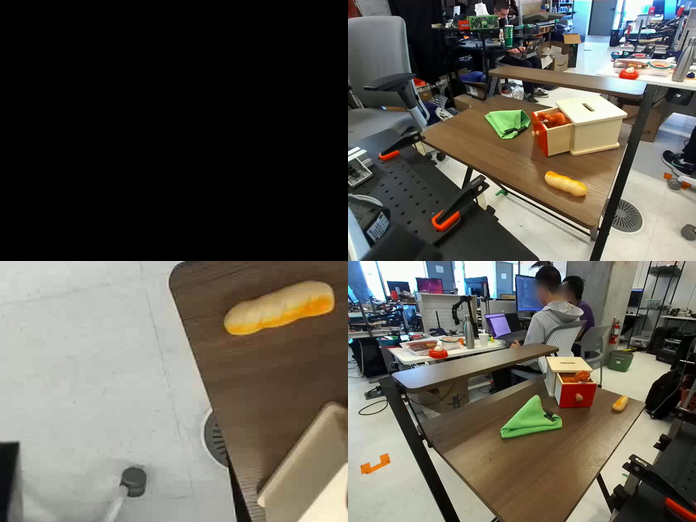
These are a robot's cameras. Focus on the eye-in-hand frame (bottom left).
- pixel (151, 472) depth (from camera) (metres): 1.627
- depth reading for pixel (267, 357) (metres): 0.642
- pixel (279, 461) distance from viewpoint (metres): 0.702
